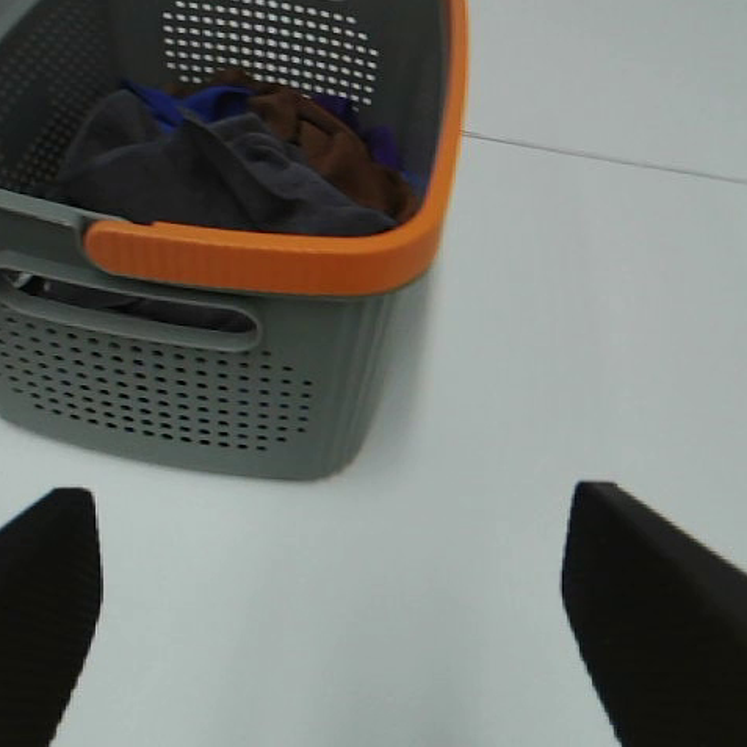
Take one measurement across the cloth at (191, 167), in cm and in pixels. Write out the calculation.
True size ≈ 17.5 cm
Endpoints: (70, 145), (344, 195)
Apparent size = √((344 − 70)² + (195 − 145)²) = 279 px
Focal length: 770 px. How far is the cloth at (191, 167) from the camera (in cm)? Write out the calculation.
Depth = focal length × true size ÷ apparent size = 770 × 17.5 ÷ 279 = 48.3 cm
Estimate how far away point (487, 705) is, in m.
0.383
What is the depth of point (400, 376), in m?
0.518
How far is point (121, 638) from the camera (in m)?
0.386
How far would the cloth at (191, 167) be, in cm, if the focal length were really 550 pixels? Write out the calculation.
Depth = focal length × true size ÷ apparent size = 550 × 17.5 ÷ 279 = 34.5 cm
